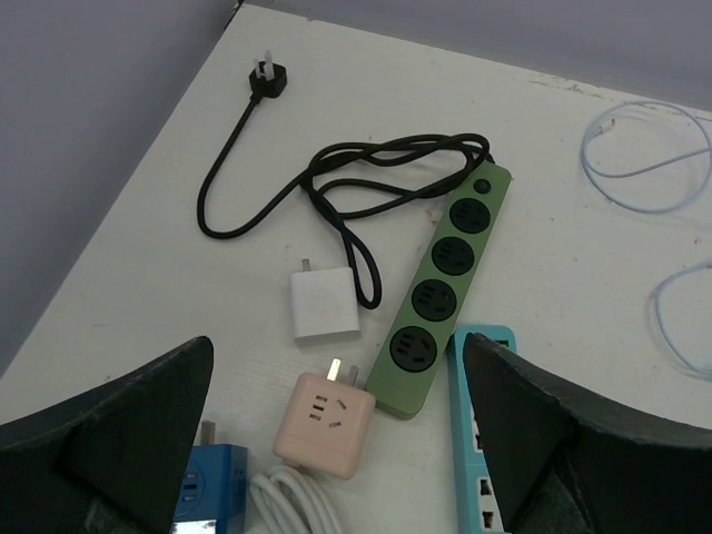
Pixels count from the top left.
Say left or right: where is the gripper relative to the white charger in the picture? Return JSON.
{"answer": "right"}

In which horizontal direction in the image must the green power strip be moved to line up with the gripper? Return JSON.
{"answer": "left"}

